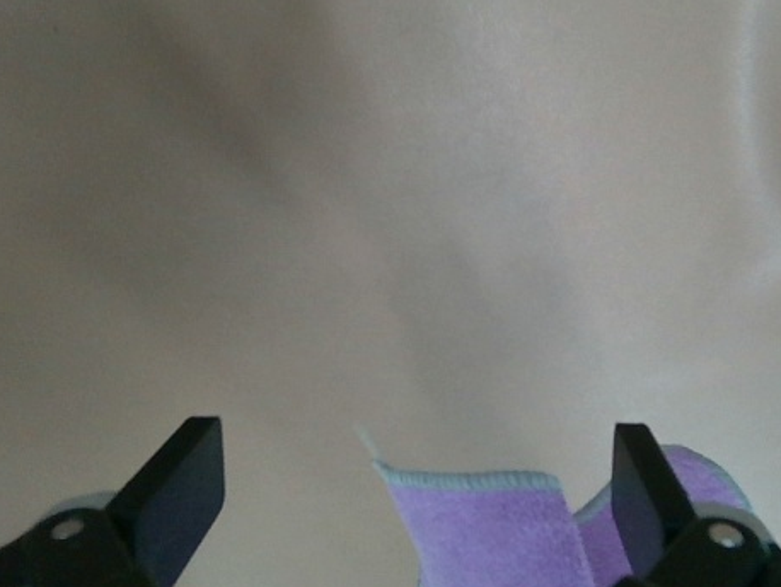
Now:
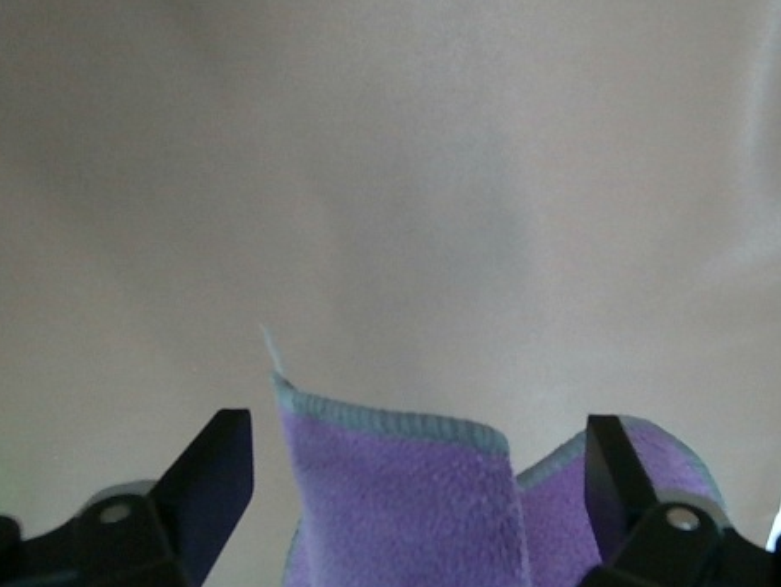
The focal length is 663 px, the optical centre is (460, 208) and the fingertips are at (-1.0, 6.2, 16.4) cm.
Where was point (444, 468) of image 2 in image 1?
[515, 507]
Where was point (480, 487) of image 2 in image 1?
[542, 516]
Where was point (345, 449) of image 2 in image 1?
[445, 506]
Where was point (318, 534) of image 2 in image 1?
[437, 572]
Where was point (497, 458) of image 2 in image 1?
[551, 494]
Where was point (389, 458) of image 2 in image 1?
[477, 507]
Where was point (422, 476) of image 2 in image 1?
[501, 516]
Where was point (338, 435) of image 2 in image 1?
[439, 497]
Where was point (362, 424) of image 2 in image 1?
[454, 485]
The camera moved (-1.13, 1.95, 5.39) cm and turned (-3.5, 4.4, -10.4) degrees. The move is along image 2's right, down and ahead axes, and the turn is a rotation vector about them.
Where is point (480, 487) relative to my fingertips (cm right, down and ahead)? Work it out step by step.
In image 1: (542, 516)
Lens distortion: small
Without the rotation = (542, 516) rotated by (3.5, -4.4, 10.4) degrees = (438, 472)
Disparity in x = 438 - 480 = -42 px
Pixels from centre = 438 - 460 = -22 px
Depth = (focal length * move right - pixels from centre * move ahead) / disparity = (663 * (-1.13) - (-22) * 5.39) / (-42) = (-749.19 - (-118.58)) / (-42) = -630.61 / (-42) = 15.0 cm
Right of the camera = (x - centre x) * depth / focal length = (480 - 460) * 15.0 / 663 = 0.5 cm
Down from the camera = (y - centre y) * depth / focal length = (487 - 208) * 15.0 / 663 = 6.3 cm
Offset = (right, down, depth) - fingertips = (0.5, 6.3, 15.0) - (-1.0, 6.2, 16.4) = (1.5, 0.1, -1.4) cm
Would the fingertips close on that exact spot? yes
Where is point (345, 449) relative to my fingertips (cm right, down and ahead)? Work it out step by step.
In image 1: (445, 506)
Lens distortion: small
Without the rotation = (445, 506) rotated by (3.5, -4.4, 10.4) degrees = (346, 449)
Disparity in x = 346 - 345 = 1 px, too small to triangulate
Depth by eye: about 16.0 cm
Right of the camera = (x - centre x) * depth / focal length = (345 - 460) * 16.0 / 663 = -2.8 cm
Down from the camera = (y - centre y) * depth / focal length = (449 - 208) * 16.0 / 663 = 5.8 cm
Offset = (right, down, depth) - fingertips = (-2.8, 5.8, 16.0) - (-1.0, 6.2, 16.4) = (-1.8, -0.4, -0.4) cm
Would the fingertips close on that exact spot? yes
